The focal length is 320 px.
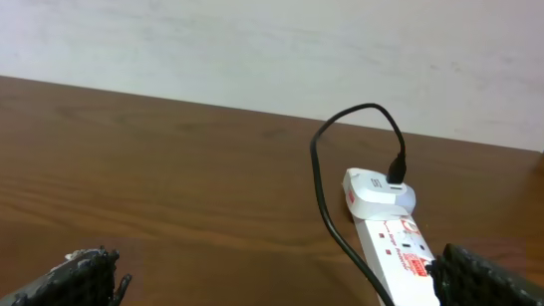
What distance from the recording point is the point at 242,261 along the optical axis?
0.303 meters

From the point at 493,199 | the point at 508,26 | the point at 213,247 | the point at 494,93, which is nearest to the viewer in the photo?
the point at 213,247

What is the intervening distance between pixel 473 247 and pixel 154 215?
1.193 feet

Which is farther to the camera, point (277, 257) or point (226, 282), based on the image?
point (277, 257)

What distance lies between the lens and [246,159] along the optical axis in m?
0.458

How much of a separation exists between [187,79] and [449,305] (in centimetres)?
56.9

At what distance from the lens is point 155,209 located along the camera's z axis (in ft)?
1.131

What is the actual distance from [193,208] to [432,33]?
0.481m

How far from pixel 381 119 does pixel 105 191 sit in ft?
1.618

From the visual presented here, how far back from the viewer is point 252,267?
29.7 cm

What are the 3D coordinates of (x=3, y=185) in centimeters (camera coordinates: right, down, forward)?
(-29.2, 3.6, 34.3)

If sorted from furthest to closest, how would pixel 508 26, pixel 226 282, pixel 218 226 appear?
pixel 508 26
pixel 218 226
pixel 226 282

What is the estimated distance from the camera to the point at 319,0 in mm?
523

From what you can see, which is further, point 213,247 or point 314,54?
point 314,54

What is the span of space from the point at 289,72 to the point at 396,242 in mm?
361

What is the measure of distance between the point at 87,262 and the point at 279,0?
0.522m

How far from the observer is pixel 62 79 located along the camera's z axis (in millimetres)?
582

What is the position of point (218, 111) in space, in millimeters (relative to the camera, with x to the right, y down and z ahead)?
(-98, -76, 592)

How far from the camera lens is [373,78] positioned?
585 mm

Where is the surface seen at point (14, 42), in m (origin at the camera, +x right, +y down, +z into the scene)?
(-0.446, -0.191, 0.552)

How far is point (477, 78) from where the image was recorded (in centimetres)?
58.1

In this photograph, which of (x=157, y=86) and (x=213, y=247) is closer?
(x=213, y=247)

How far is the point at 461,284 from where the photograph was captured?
3.11 inches
